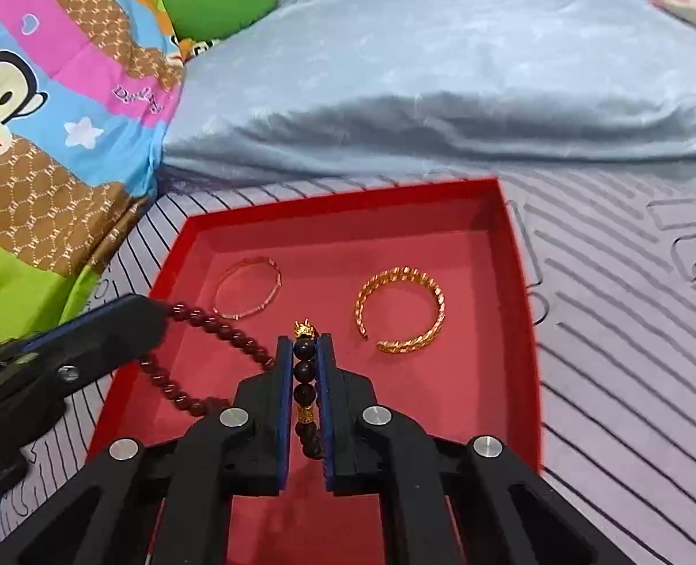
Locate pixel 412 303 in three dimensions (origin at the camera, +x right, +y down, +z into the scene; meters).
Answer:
(0.042, 0.014, 0.228)

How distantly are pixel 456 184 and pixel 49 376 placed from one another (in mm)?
229

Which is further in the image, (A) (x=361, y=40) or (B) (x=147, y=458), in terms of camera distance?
(A) (x=361, y=40)

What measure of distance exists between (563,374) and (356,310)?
137 mm

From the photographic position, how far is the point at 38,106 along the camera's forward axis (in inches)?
12.87

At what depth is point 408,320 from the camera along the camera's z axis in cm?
22.3

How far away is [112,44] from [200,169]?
0.366m

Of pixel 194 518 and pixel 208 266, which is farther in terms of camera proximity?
pixel 208 266

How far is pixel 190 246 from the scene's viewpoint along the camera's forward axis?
27.3 cm

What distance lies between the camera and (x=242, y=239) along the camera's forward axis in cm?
28.5

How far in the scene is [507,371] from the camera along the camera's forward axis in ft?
0.604

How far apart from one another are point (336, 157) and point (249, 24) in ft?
2.310

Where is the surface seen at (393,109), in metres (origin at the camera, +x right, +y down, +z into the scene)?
(0.051, -0.177, 0.338)

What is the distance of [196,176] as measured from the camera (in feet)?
1.500

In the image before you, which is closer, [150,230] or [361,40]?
[150,230]

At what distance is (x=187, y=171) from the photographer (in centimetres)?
45.4

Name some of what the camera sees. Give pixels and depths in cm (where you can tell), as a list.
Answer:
- red tray (517, 276): 17.2 cm
- gold charm (303, 330)
- thin bangle (246, 287)

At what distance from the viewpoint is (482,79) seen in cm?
31.2
